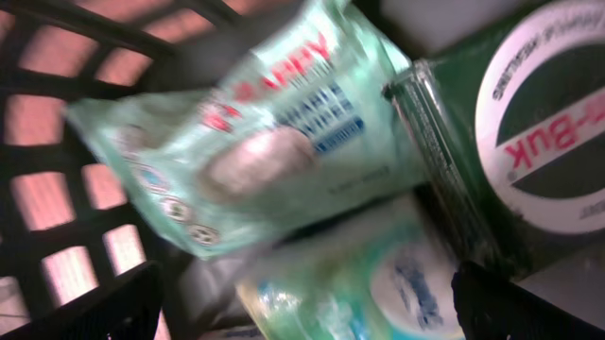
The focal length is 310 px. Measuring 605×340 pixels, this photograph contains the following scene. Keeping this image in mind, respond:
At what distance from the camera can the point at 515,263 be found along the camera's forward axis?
0.08 m

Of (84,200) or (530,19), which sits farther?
(84,200)

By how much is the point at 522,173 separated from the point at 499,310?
0.03m

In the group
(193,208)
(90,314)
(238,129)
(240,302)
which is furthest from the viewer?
(240,302)

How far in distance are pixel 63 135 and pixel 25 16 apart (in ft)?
0.15

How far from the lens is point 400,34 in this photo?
0.11 metres

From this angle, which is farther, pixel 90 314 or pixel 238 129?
pixel 238 129

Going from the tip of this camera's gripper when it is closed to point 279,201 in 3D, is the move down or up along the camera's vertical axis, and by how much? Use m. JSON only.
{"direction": "up", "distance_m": 0.022}

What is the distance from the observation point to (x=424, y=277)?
0.10 metres

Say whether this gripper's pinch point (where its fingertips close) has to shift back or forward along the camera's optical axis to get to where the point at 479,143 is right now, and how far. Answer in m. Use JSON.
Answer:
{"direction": "back", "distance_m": 0.018}

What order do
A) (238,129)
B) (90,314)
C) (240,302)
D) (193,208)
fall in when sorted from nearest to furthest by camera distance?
1. (90,314)
2. (238,129)
3. (193,208)
4. (240,302)

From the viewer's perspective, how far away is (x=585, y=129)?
0.247ft

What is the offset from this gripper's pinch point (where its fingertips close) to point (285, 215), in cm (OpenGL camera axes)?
(-0.6, 1.7, -2.2)

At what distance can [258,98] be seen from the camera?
0.09m

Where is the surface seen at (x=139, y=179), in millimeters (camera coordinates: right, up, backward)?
(-60, -3, -112)

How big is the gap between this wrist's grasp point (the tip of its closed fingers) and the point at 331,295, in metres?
0.02

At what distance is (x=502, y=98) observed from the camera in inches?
2.97

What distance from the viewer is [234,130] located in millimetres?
94

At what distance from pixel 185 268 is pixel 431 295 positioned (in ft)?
0.38

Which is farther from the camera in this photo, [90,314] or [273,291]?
[273,291]

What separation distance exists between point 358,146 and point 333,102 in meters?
0.02

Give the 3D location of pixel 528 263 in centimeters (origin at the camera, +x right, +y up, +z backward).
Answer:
(5.9, -2.5, -8.0)

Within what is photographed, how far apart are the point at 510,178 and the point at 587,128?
0.02 meters

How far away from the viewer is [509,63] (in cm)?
7.4

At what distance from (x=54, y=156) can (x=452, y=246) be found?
0.15 metres

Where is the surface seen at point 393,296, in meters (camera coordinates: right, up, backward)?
(0.030, -0.042, -0.102)

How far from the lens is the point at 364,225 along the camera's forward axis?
0.11 meters
